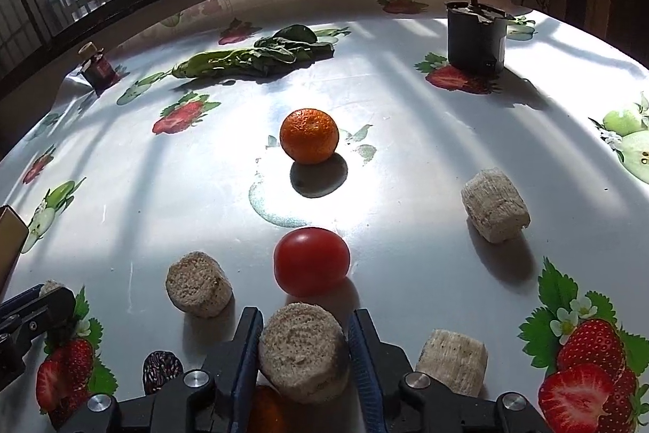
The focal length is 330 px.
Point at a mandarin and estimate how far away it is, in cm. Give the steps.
Pixel: (308, 131)
Opposite edges: (279, 136), (339, 136)
Size in pixels = 339 − 279 = 60 px
Real size ≈ 3.5 cm
Distance = focal length × real size ÷ size in pixels = 330 × 3.5 ÷ 60 = 19.2 cm
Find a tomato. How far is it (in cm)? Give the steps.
Pixel: (311, 259)
Opposite edges: (273, 268), (349, 252)
Size in pixels = √((349 − 273)² + (268 − 252)²) = 78 px
Real size ≈ 3.2 cm
Distance = focal length × real size ÷ size in pixels = 330 × 3.2 ÷ 78 = 13.5 cm
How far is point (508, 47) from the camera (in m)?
0.269
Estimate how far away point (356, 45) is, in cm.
32.0
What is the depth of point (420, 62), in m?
0.267
